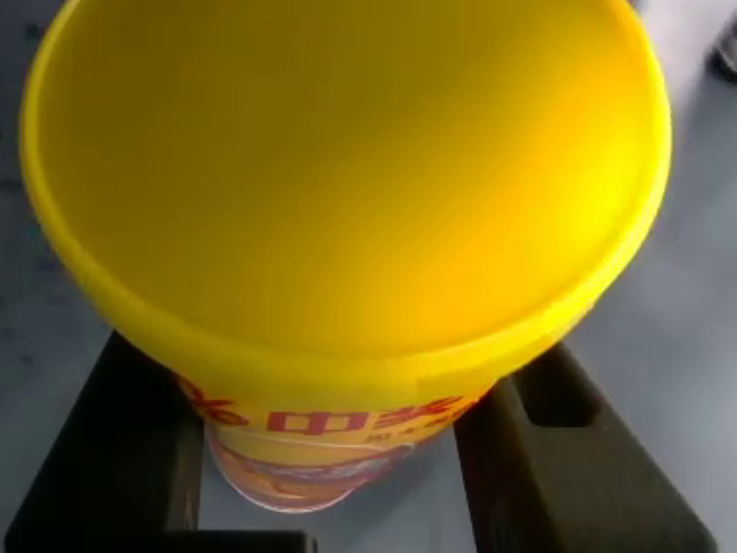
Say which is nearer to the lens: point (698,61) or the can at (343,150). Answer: can at (343,150)
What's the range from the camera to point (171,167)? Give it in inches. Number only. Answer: 2.3
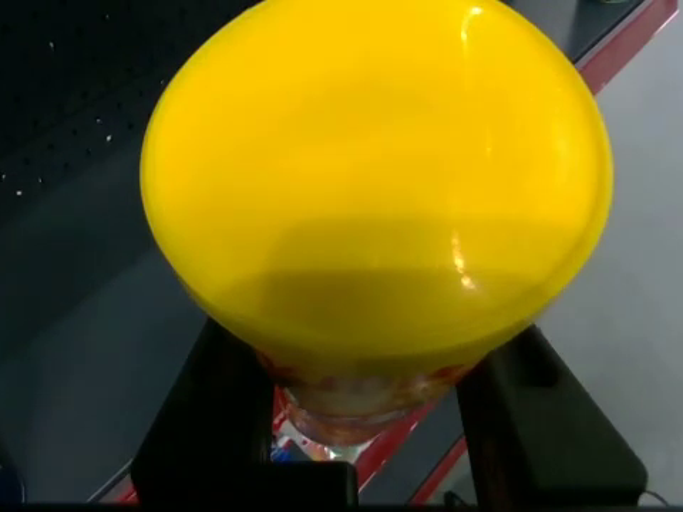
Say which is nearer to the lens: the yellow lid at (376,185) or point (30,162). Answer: yellow lid at (376,185)
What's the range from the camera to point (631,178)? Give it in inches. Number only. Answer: 57.9
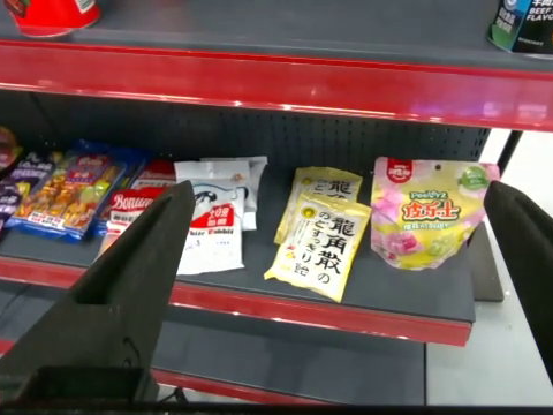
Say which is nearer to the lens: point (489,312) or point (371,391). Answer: point (371,391)
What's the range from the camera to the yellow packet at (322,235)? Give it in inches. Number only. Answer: 25.5
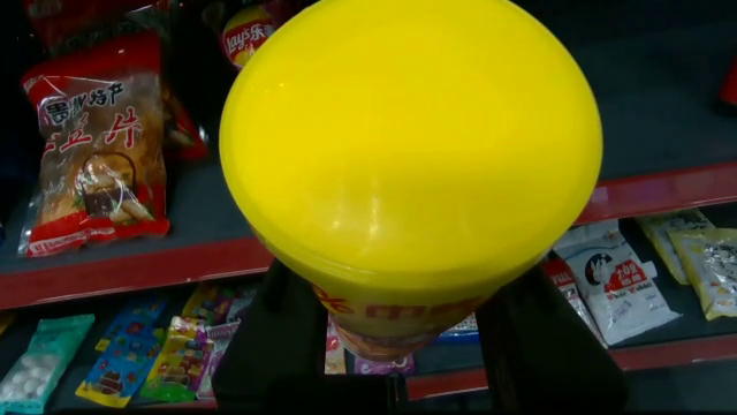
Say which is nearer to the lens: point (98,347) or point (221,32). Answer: point (221,32)
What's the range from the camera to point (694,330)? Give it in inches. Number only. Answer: 25.3
